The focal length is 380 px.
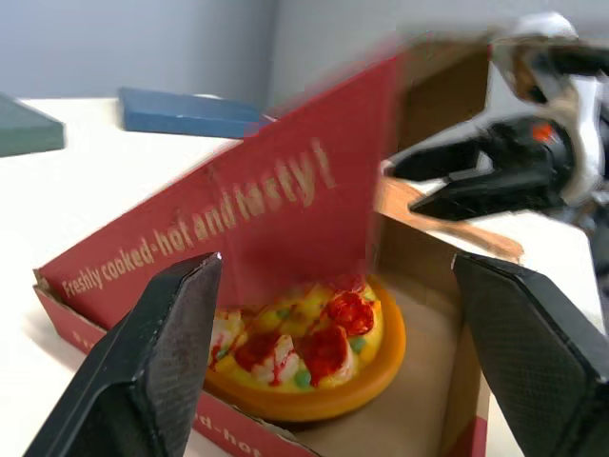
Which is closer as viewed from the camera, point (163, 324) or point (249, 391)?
point (163, 324)

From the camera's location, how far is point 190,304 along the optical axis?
0.08 metres

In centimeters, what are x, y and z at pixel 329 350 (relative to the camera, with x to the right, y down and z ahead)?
(1.4, 7.0, 21.2)

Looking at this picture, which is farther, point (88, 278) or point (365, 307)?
point (365, 307)

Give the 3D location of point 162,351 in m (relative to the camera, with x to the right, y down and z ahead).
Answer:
(-0.024, 0.021, 0.063)

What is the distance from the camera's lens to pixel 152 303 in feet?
0.23

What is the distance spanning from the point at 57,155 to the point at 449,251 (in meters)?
0.44

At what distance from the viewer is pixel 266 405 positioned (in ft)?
0.60

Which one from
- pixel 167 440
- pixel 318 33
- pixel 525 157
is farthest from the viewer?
pixel 318 33

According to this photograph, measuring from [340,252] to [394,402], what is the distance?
6.20 inches

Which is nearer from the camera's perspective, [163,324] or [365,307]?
[163,324]

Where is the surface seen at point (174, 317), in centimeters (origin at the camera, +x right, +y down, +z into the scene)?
(-2.4, 1.6, 6.8)

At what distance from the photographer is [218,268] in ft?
0.32

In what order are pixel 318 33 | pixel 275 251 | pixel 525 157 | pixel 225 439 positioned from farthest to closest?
pixel 318 33 > pixel 525 157 > pixel 225 439 > pixel 275 251

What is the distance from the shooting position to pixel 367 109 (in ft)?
0.30

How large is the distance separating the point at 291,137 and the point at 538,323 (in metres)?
0.07

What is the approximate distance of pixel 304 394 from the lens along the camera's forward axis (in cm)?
19.3

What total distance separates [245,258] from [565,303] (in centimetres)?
8.8

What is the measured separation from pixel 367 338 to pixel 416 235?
0.12m

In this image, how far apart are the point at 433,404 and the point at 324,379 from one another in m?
0.08

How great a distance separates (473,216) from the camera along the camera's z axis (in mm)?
237

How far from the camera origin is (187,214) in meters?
0.13

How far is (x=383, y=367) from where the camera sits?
217 mm
